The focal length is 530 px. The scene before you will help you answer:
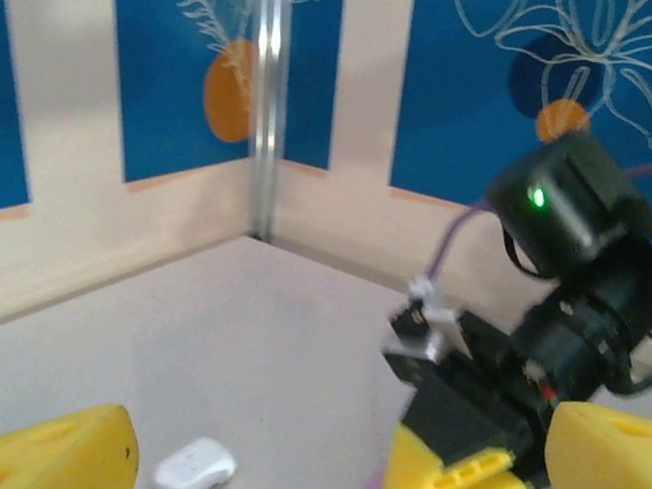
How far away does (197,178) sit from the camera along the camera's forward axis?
0.827 m

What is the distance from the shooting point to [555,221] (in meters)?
0.287

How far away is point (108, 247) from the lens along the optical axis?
72.3 centimetres

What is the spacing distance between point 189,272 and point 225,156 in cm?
21.2

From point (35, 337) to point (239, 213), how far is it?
41.9 centimetres

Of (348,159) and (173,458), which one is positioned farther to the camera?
(348,159)

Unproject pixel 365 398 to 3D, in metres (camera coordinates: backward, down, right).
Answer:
(-0.536, 0.154, 0.040)

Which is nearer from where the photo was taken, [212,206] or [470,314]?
[470,314]

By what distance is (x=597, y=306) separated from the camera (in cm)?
29.2

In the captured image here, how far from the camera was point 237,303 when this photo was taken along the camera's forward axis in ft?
2.271

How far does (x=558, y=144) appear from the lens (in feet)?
0.955

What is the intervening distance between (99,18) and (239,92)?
0.263 m

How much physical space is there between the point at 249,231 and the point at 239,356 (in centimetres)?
41.2

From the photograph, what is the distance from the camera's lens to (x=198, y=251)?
87.4 cm

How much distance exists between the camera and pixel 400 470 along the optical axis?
0.880 ft

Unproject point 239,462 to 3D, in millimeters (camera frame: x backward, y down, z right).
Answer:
(-443, 181, -72)

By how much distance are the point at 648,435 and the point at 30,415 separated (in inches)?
20.38

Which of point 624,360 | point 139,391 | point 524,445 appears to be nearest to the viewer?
point 524,445

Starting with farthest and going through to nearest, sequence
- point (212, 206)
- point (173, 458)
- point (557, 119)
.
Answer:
point (212, 206) → point (557, 119) → point (173, 458)

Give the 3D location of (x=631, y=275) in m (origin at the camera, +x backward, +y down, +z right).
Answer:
(-0.293, 0.017, 0.171)

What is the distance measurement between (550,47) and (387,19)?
23.2 cm

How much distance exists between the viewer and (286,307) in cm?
69.5
